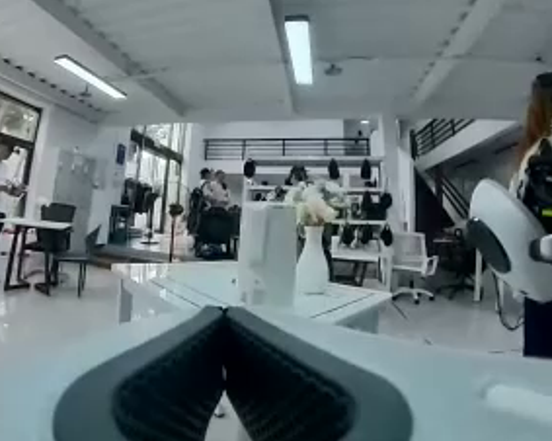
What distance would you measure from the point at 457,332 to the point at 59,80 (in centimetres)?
600.9

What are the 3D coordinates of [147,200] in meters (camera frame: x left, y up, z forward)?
(2.140, 0.300, 4.597)

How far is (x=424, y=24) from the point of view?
8.027 feet

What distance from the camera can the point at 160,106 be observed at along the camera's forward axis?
4.290m

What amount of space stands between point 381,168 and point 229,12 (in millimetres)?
2981

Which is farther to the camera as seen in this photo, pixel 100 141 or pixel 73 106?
pixel 100 141

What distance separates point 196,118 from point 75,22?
100.12 inches

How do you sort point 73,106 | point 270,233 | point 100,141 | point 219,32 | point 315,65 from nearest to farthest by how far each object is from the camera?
point 270,233, point 219,32, point 315,65, point 73,106, point 100,141

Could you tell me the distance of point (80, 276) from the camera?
3081 mm

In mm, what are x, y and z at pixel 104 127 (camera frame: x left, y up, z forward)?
(3141, 1643, 4604)

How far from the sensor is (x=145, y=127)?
447.6 centimetres

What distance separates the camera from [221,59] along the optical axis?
10.375 ft

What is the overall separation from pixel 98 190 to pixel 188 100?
221.3cm

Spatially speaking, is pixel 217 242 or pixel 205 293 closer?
pixel 205 293

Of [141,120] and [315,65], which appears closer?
[315,65]

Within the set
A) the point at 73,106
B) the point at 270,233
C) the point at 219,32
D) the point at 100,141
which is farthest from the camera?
the point at 100,141

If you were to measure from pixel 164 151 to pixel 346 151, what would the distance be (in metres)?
3.232

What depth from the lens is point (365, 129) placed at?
5130 millimetres

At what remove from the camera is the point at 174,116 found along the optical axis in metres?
4.395

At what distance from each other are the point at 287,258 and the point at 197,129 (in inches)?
186.55

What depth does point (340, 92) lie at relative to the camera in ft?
13.674

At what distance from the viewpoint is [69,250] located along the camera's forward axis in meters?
3.370

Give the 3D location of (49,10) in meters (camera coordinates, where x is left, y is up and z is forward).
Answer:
(2.020, 1.859, 1.725)
